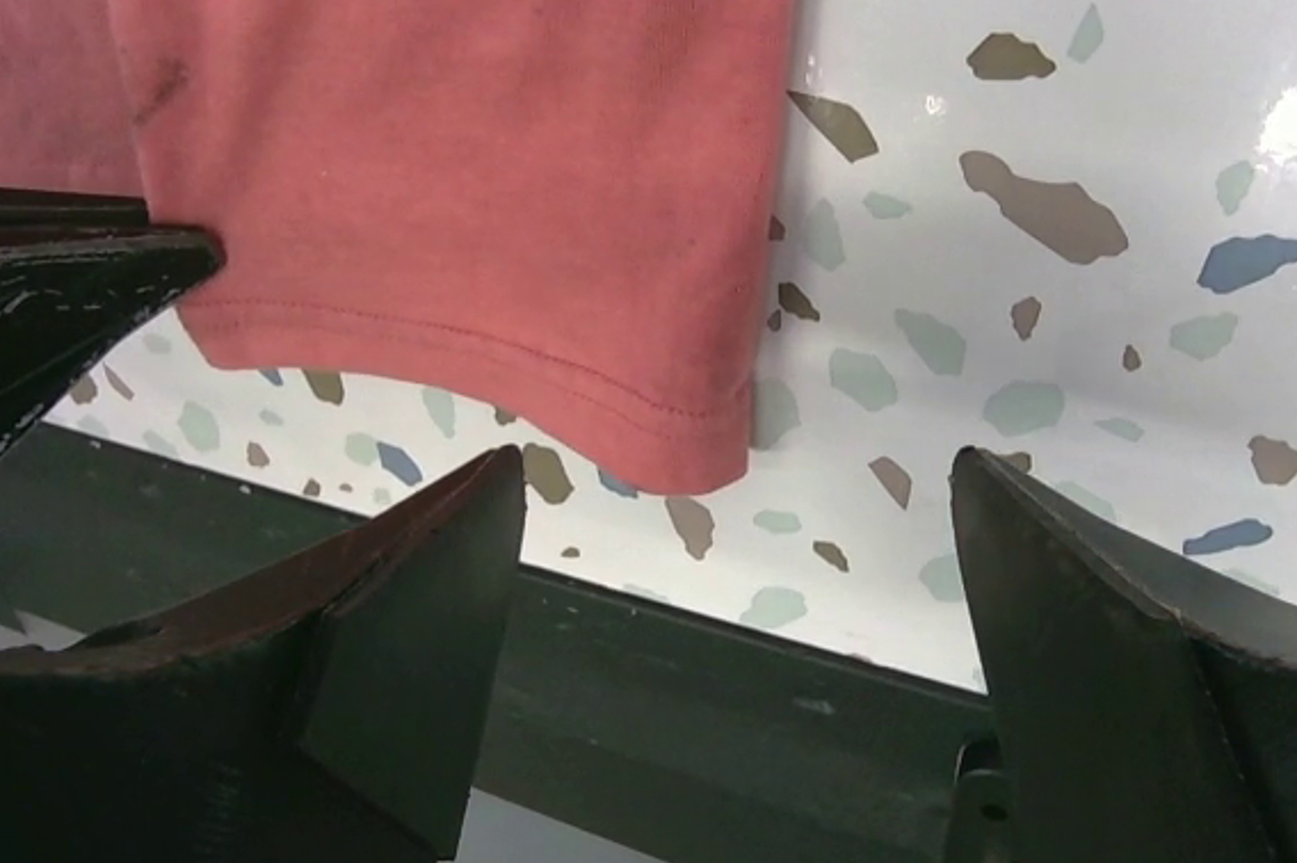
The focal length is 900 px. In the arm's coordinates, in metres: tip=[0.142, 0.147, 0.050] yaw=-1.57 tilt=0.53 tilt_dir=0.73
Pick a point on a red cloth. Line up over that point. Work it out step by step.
Red cloth: pixel (448, 51)
Going straight down, the gripper lands at: (815, 355)
Error right in the picture ≈ -0.074 m
Error up in the picture ≈ 0.057 m
Picture right, in the arm's axes = (cos(yaw), sin(yaw)) = (cos(-1.57), sin(-1.57)) = (0.001, -1.000)
Picture up, in the arm's axes = (-sin(yaw), cos(yaw)) = (1.000, 0.001)
Move = error right × picture right + error up × picture up = -0.074 × (0.001, -1.000) + 0.057 × (1.000, 0.001) = (0.057, 0.074) m
Target = tip + move = (0.142, 0.147) + (0.057, 0.074) = (0.199, 0.221) m
Distance to move = √(0.057² + 0.074²) = 0.093 m
Lined up to begin with (within 0.02 m)? 0.093 ≥ 0.02, so no
